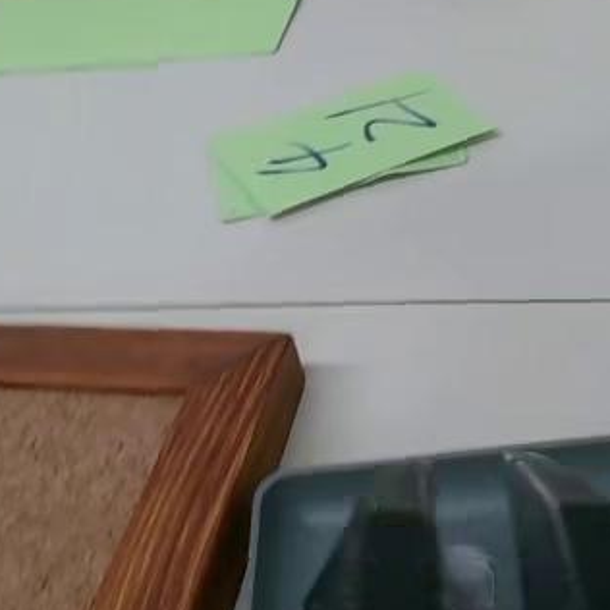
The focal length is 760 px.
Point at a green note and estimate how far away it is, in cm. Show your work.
Position in the image: (304, 157)
Edges: (235, 178), (464, 102)
Size in pixels = √((464 − 235)² + (178 − 102)²) = 241 px
Real size ≈ 8.1 cm
Distance = focal length × real size / size in pixels = 760 × 8.1 / 241 = 25.5 cm
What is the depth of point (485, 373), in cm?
17.5
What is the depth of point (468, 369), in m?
0.176
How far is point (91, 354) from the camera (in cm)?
17.2
